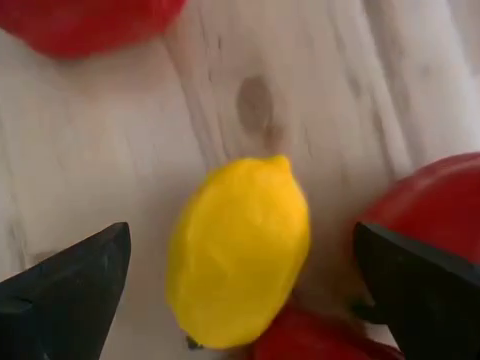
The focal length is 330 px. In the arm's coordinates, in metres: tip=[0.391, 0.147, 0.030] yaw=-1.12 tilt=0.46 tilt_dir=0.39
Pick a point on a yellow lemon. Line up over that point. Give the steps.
Yellow lemon: pixel (239, 251)
Where the gripper would land: (248, 236)
Offset right in the picture ≈ -0.003 m
Offset up in the picture ≈ -0.004 m
Picture right, in the arm's axes = (cos(yaw), sin(yaw)) = (cos(-1.12), sin(-1.12)) = (0.436, -0.900)
Picture up, in the arm's axes = (-sin(yaw), cos(yaw)) = (0.900, 0.436)
Move = offset right × picture right + offset up × picture up = -0.003 × (0.436, -0.900) + (-0.004) × (0.900, 0.436) = (-0.005, 0.001) m
New position = tip + move = (0.391, 0.147) + (-0.005, 0.001) = (0.386, 0.148) m
Length of the move = √((-0.005)² + 0.001²) = 0.005 m
Already lined up (within 0.02 m)? 0.005 < 0.02, so yes
